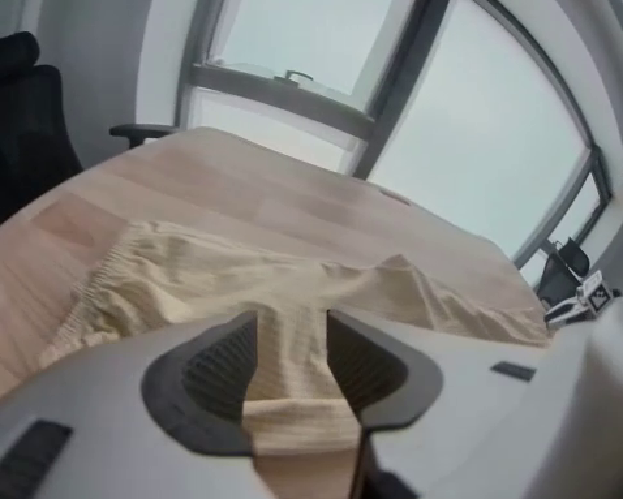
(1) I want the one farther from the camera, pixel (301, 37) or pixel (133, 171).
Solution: pixel (301, 37)
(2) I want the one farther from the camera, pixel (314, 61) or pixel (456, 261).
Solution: pixel (314, 61)
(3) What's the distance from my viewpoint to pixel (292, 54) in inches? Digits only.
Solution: 23.0
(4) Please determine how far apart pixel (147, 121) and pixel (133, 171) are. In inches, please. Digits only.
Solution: 22.3
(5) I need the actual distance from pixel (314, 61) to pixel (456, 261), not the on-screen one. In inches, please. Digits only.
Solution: 36.0
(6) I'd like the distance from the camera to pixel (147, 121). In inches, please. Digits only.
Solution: 20.3
